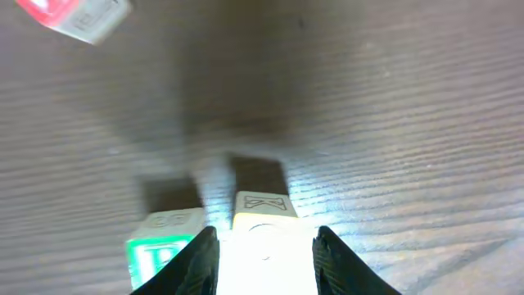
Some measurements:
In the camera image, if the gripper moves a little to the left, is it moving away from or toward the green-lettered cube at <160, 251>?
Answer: Toward.
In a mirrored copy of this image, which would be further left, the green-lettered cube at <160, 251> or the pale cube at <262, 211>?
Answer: The pale cube.
